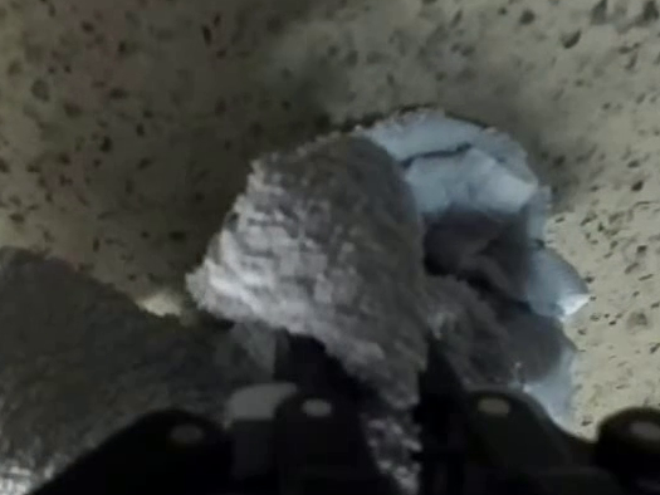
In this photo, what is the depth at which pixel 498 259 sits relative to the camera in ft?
0.67

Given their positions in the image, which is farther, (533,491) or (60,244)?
(60,244)

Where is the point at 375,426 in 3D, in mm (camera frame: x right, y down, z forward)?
(7, 28, 148)

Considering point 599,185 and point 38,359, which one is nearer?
point 38,359

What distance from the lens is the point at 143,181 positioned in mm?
203

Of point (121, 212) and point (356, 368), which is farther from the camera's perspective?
point (121, 212)

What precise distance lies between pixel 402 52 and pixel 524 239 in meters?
0.05

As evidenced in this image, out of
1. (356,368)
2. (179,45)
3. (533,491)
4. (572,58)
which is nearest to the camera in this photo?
(533,491)

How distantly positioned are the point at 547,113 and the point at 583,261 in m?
0.05

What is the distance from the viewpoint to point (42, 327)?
0.554 feet

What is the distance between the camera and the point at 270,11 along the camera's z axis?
0.18m

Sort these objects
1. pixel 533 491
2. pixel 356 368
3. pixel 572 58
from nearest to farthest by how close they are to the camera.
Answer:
pixel 533 491 → pixel 356 368 → pixel 572 58

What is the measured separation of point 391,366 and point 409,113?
7.3 cm

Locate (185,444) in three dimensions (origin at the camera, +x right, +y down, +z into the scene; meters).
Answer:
(-0.018, 0.025, 0.115)

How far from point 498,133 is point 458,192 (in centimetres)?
2.4

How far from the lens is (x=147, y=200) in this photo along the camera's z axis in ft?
0.68

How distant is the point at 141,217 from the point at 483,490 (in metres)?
0.12

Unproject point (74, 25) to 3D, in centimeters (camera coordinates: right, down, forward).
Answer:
(-5.0, -4.3, 17.6)

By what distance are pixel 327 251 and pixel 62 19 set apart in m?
0.07

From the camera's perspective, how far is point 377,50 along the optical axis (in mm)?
197

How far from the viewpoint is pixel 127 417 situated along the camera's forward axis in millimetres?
158

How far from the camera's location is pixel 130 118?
7.55 inches

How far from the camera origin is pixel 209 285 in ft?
0.56
